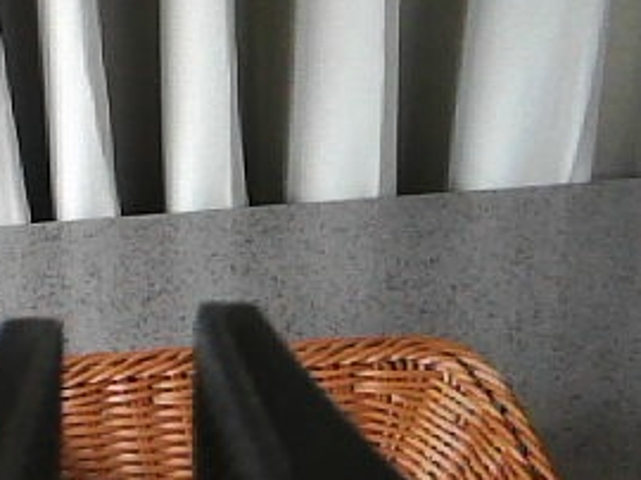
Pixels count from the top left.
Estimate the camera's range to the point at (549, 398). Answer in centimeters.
60.5 centimeters
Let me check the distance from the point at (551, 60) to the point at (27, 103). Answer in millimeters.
314 millimeters
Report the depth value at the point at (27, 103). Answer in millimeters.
685 millimeters
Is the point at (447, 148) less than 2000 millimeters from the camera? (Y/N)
Y
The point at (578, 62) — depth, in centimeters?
71.1 centimeters
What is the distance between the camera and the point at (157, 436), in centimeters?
51.0 centimeters
